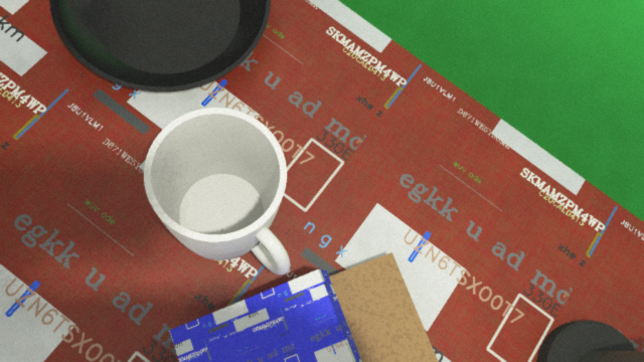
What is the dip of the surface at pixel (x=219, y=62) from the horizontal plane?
35°
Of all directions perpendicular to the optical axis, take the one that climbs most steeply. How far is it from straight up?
71°
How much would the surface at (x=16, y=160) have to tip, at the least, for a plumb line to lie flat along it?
90°
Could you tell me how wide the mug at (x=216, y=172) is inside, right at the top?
8.4 cm
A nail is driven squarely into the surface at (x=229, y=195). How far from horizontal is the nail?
90°
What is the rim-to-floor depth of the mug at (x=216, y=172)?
11.7 cm
